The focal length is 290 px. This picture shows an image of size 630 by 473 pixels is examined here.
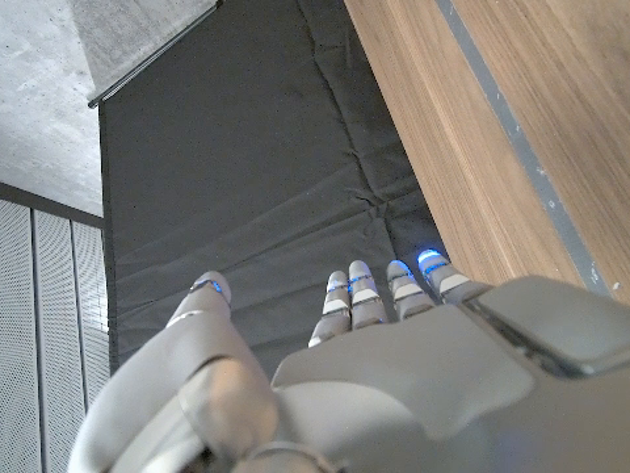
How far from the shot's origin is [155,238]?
2.609ft

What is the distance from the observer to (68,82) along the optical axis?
98.2 cm

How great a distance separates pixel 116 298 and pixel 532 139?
94.5 cm

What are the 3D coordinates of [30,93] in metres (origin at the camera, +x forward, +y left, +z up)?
(0.975, 1.010, 0.464)

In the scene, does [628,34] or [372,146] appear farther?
[372,146]

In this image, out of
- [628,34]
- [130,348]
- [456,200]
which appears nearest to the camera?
[628,34]

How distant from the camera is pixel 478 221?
1.120 ft

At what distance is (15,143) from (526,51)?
65.58 inches

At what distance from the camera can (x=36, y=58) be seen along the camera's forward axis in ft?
2.922

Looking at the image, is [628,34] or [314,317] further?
[314,317]

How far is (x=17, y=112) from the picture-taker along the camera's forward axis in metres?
1.015

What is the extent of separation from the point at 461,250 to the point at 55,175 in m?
1.735

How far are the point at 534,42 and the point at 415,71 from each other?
204 millimetres

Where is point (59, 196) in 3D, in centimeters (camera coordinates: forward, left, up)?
(145.4, 136.4, 19.5)

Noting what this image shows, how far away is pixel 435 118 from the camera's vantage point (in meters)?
0.371

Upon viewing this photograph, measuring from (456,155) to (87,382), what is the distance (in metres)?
1.803

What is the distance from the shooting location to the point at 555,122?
20.0cm

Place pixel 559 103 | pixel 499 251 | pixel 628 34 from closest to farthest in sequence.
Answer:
pixel 628 34
pixel 559 103
pixel 499 251

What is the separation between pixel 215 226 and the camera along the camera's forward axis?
741 mm

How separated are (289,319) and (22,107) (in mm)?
1242

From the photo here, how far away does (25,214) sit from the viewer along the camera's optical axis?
1325 mm

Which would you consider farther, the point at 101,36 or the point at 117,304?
the point at 101,36

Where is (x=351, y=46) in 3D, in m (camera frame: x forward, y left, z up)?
(0.704, -0.080, 0.402)
